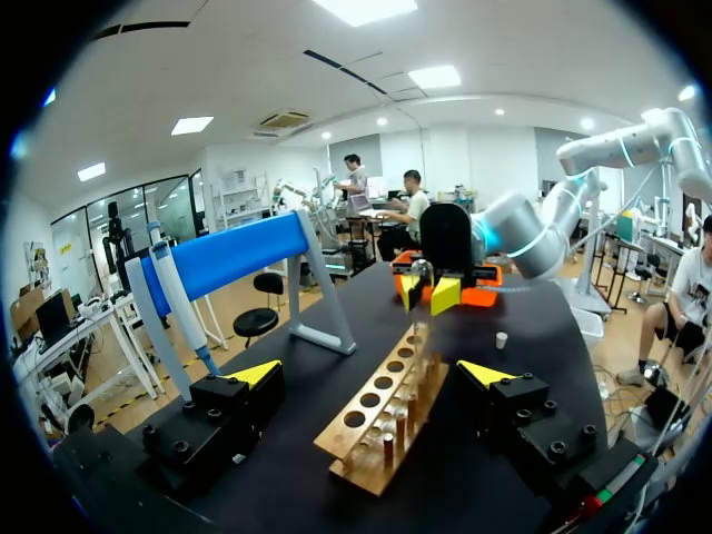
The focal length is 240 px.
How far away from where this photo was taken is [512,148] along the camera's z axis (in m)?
3.818

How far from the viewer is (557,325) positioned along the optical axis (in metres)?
0.412

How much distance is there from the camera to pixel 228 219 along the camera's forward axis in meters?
3.921

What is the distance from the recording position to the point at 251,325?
131.0 centimetres

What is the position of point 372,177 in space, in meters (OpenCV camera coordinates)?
(0.113, -2.608, 5.708)

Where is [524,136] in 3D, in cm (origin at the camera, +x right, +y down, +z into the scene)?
(337.9, -307.3, 356.6)

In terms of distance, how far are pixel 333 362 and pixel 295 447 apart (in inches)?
7.40

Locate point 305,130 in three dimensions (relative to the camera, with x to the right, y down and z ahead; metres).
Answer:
(-1.268, -3.012, 4.013)

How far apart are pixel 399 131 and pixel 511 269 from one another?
177.63 inches

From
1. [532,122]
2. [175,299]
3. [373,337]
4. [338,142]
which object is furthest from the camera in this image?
[338,142]

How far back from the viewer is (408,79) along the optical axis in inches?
91.71

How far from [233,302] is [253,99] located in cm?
276.6

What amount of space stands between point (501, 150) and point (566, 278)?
3444 mm

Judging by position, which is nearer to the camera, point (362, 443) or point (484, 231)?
point (362, 443)

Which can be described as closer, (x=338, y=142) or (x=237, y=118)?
(x=237, y=118)

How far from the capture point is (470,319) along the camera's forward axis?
19.64 inches

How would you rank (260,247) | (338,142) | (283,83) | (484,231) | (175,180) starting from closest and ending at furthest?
(260,247)
(484,231)
(283,83)
(175,180)
(338,142)

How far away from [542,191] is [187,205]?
26.529 ft

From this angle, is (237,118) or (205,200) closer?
(237,118)

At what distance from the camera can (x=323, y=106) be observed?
310.8 centimetres

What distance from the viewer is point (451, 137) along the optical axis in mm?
4312

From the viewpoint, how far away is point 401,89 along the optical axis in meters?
2.684

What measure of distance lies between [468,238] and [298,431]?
0.349 meters
